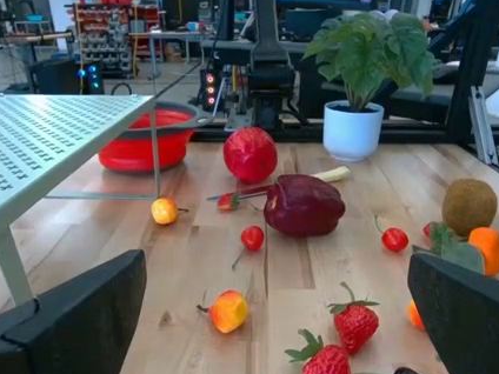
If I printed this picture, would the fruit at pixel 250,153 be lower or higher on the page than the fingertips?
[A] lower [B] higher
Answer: [B]
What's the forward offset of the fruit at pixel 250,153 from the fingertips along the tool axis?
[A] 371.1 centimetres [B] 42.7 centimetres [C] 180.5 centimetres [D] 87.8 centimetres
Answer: [B]
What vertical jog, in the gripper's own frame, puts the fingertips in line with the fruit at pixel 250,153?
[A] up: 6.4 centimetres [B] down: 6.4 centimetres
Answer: [B]
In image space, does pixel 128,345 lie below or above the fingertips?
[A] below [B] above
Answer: [A]
